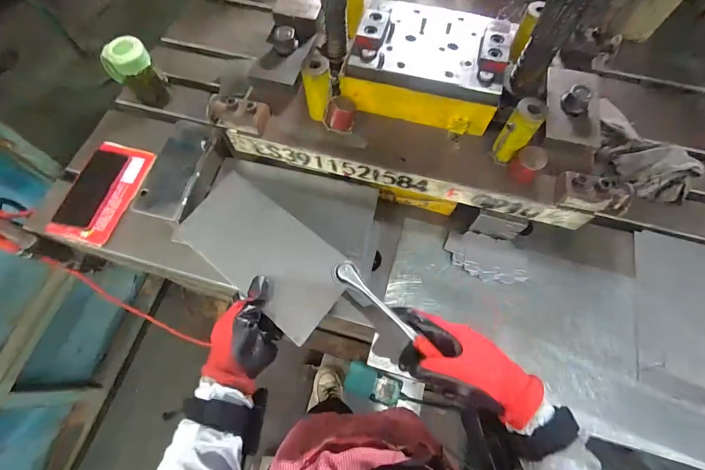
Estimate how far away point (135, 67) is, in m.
0.652
